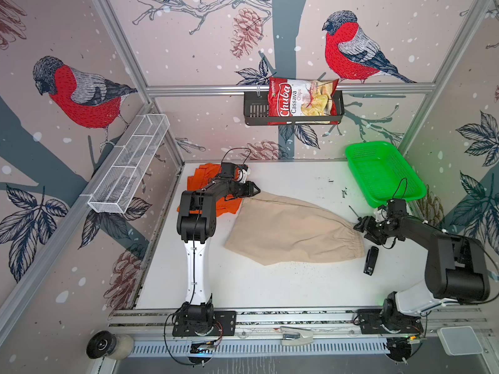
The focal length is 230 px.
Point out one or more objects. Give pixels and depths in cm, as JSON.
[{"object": "grey clip tool", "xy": [292, 335], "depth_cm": 70.9}, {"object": "white square box", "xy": [457, 340], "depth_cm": 69.9}, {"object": "aluminium base rail", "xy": [252, 326], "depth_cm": 75.1}, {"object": "white wire mesh shelf", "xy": [150, 131], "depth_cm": 92.0}, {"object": "red cassava chips bag", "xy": [286, 97], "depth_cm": 88.9}]
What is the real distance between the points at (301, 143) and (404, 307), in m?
0.827
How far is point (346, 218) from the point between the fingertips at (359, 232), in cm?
7.9
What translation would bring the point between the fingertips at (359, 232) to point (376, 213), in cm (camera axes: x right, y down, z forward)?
5.4, -8.2, -3.7
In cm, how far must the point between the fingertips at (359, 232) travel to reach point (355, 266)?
14.9
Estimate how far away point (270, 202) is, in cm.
104.8
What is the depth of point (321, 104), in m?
0.889
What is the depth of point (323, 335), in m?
0.728
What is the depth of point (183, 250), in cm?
62.5
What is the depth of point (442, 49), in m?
0.853
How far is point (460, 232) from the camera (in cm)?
84.3
